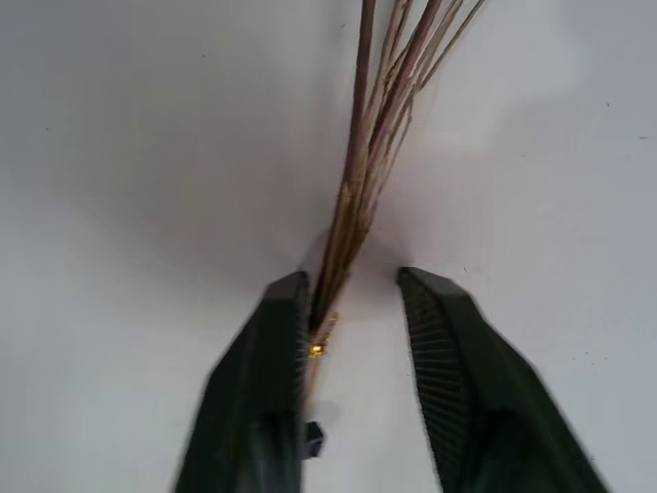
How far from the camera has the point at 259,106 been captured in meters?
0.099

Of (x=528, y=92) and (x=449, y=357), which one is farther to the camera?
(x=528, y=92)

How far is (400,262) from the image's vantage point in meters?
0.105

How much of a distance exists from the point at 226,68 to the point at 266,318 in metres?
0.062

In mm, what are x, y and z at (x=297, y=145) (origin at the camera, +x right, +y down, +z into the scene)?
(-6, -25, 101)

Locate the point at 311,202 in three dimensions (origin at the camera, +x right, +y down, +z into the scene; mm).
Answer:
(-3, -11, 103)

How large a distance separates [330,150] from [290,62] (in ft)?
0.074

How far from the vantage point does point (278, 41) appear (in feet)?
0.313

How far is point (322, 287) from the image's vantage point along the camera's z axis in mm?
102

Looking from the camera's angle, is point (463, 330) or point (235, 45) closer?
point (463, 330)

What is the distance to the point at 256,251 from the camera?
106 mm

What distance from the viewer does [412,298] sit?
8.7 centimetres

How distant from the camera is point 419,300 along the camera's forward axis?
3.41 inches

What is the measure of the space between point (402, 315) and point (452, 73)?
6.1cm

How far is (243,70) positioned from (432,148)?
4.9 centimetres

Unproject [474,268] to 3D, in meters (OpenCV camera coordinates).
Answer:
(0.041, 0.006, 0.108)

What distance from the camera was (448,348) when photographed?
7.0 cm

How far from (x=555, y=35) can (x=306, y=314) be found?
8.7 centimetres

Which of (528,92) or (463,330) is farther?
(528,92)

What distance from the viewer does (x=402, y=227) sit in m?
0.104
